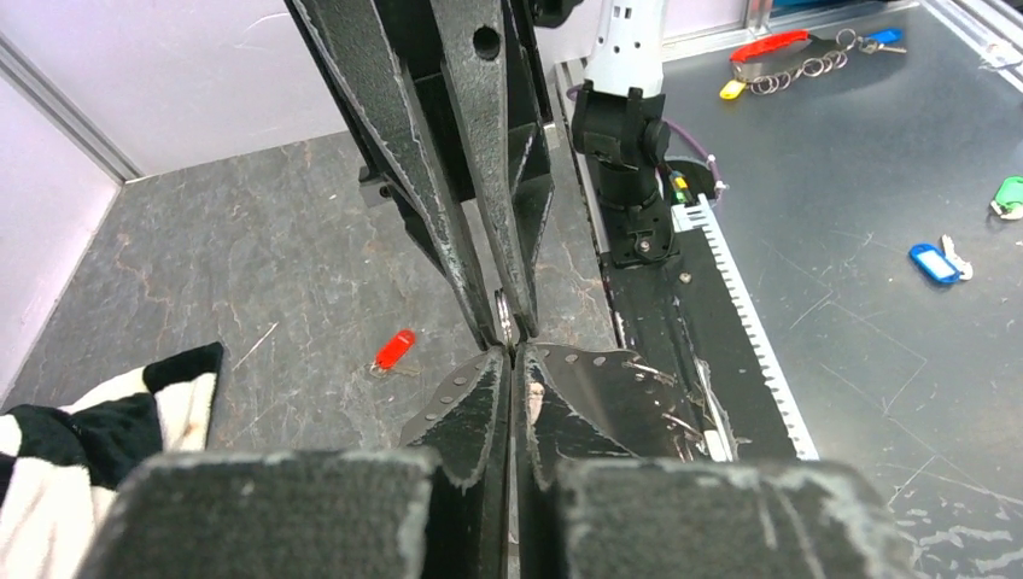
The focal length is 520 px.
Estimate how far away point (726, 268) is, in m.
0.522
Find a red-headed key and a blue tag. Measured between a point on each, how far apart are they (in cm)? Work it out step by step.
Red-headed key: at (393, 350), depth ≈ 53.6 cm
Blue tag: at (935, 262), depth ≈ 47.5 cm
Offset in the image plane ≈ 51.9 cm
Depth offset = 53.6 - 47.5 = 6.1 cm
Straight-line distance = √(offset in the image plane² + depth offset²) = √(51.9² + 6.1²) = 52.3 cm
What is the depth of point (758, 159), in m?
0.598
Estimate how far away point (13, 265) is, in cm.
67.0
